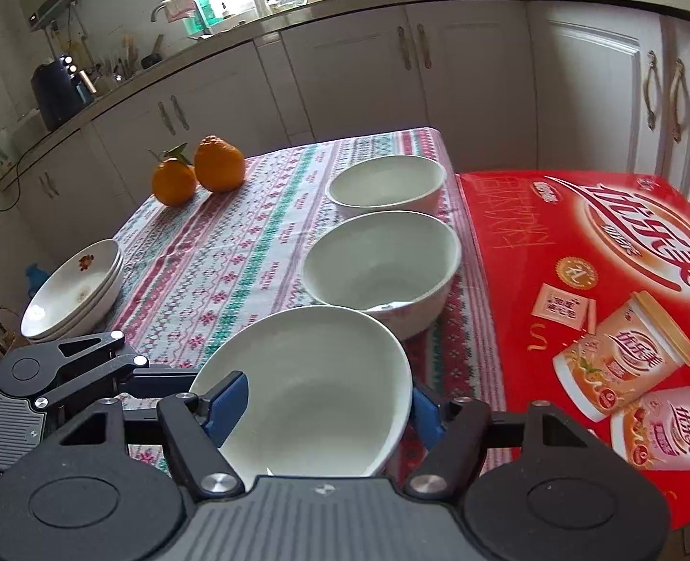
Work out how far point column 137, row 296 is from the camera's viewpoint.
roughly 37 cm
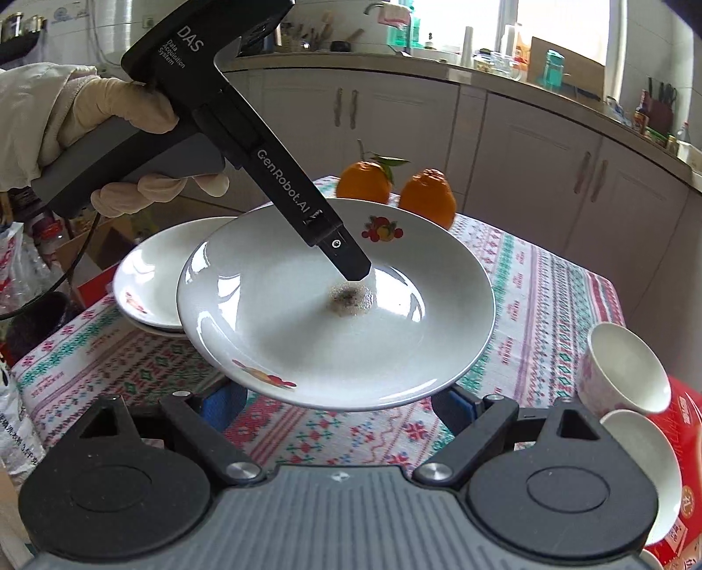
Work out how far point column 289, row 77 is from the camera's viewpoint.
roughly 99 cm
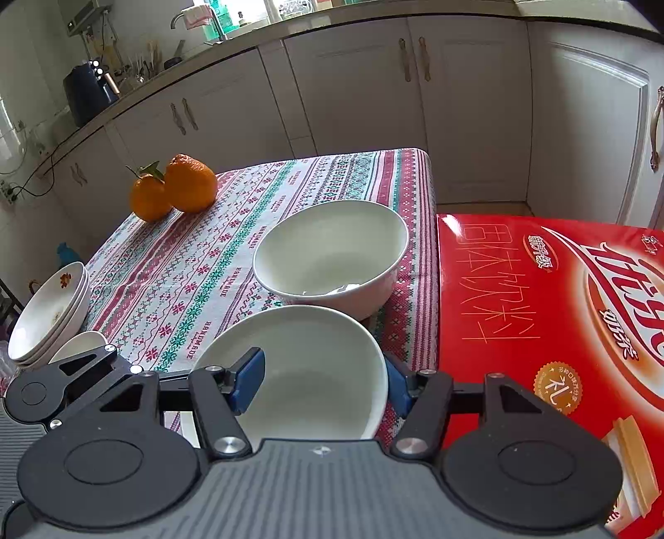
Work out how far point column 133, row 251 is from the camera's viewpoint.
roughly 42 cm
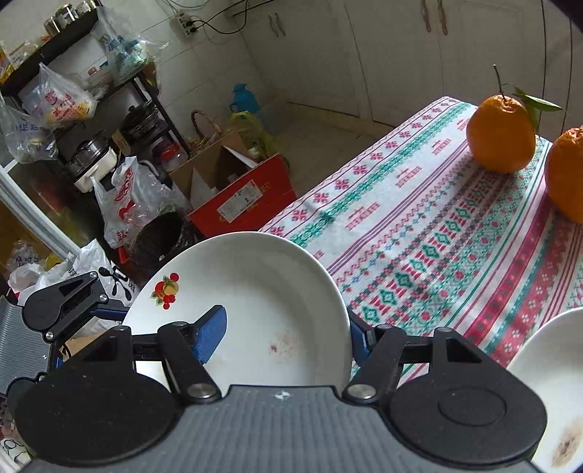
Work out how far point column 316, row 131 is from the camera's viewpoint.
roughly 142 cm
